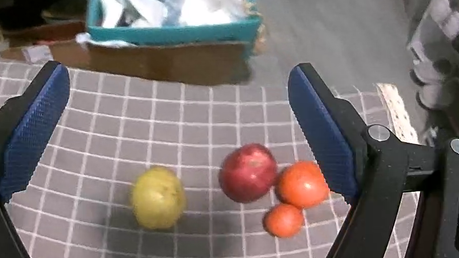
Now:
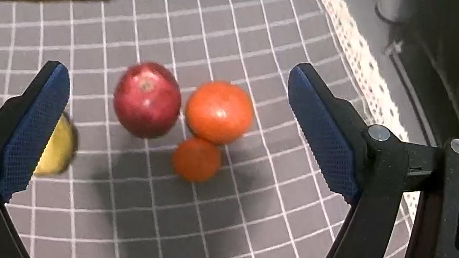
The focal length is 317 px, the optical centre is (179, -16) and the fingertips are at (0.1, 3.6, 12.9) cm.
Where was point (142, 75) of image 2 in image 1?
[253, 154]
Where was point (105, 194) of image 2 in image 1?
[205, 246]
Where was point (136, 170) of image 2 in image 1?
[232, 227]
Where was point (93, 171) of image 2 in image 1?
[195, 227]
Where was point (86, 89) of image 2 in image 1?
[193, 160]
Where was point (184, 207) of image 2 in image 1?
out of view
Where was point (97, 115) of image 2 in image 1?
[202, 182]
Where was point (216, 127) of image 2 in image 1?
[304, 196]
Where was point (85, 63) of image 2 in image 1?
[192, 138]
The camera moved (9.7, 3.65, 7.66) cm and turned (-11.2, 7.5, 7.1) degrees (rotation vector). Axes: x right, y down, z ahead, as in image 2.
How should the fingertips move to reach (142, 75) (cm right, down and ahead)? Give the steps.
In image 1: (253, 154)
Lens distortion: too large to triangulate
Depth by eye ≈ 29.3 cm
Right of the camera ≈ -3.5 cm
Down from the camera ≈ 8.7 cm
From the fingertips = (right, down, depth) - fingertips = (-3.5, 8.7, 29.3) - (0.1, 3.6, 12.9) = (-3.6, 5.1, 16.4) cm
Between the fingers? no
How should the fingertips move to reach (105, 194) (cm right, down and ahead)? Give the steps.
In image 1: (205, 246)
Lens distortion: too large to triangulate
Depth by eye ≈ 25.4 cm
Right of the camera ≈ -7.2 cm
Down from the camera ≈ 20.6 cm
From the fingertips = (right, down, depth) - fingertips = (-7.2, 20.6, 25.4) - (0.1, 3.6, 12.9) = (-7.3, 17.0, 12.5) cm
Between the fingers? no
